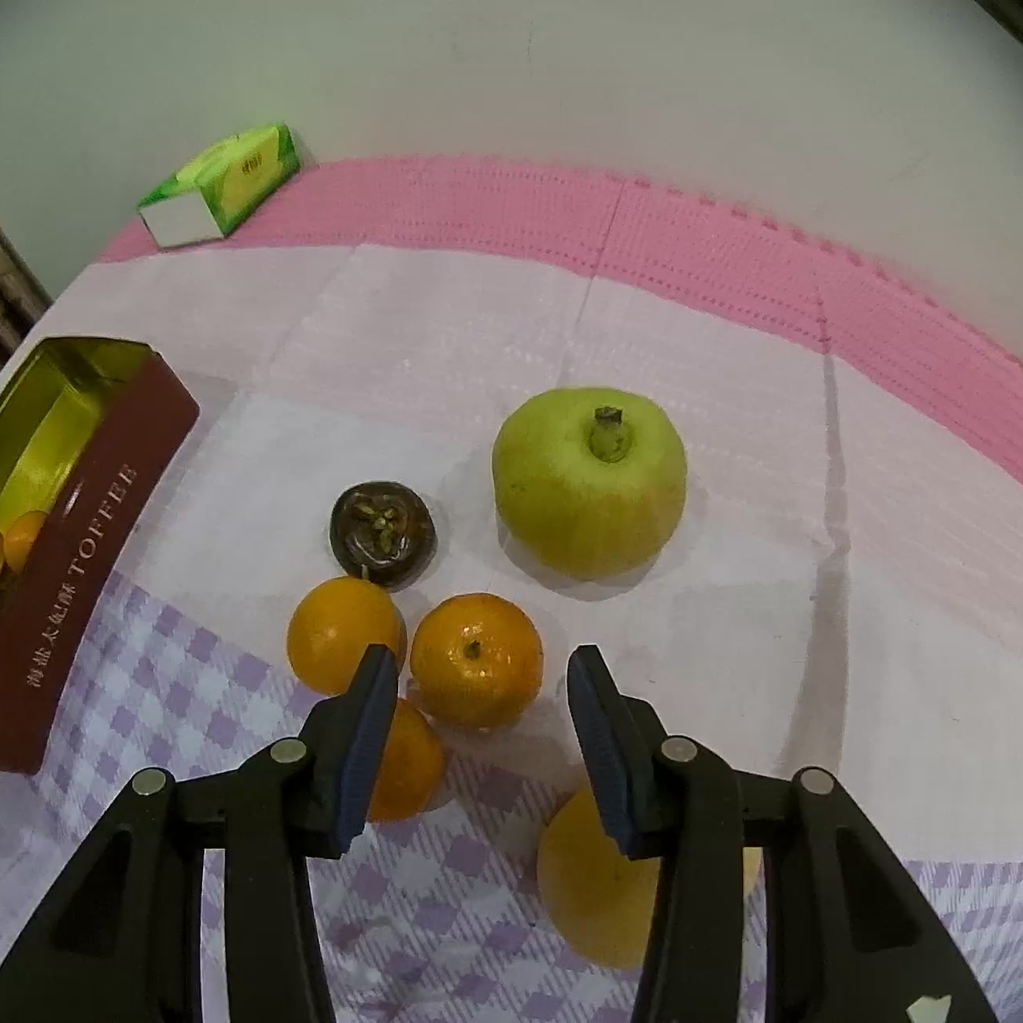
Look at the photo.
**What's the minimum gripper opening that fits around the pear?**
58 mm.

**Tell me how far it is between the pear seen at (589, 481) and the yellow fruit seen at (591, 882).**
106 mm.

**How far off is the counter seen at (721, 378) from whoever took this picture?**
206 mm.

